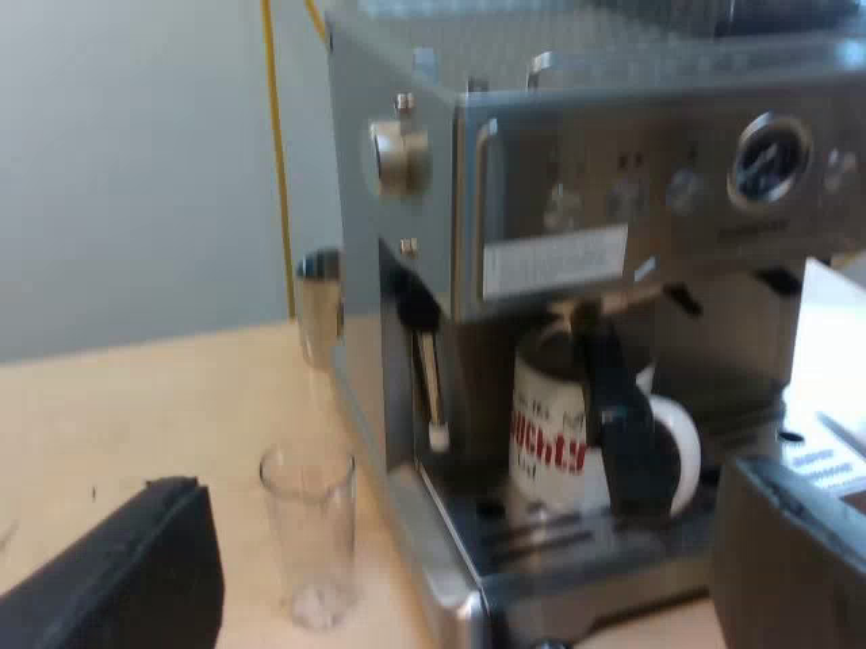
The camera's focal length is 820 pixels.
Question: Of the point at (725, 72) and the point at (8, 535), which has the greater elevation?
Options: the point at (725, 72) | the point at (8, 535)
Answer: the point at (725, 72)

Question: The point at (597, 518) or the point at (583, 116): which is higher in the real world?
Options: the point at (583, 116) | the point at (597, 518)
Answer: the point at (583, 116)

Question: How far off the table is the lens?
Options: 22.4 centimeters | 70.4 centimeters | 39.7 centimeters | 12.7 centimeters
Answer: 39.7 centimeters

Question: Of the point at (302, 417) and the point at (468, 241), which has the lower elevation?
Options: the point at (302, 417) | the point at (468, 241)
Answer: the point at (302, 417)

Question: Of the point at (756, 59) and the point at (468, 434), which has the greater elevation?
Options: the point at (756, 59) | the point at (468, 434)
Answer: the point at (756, 59)

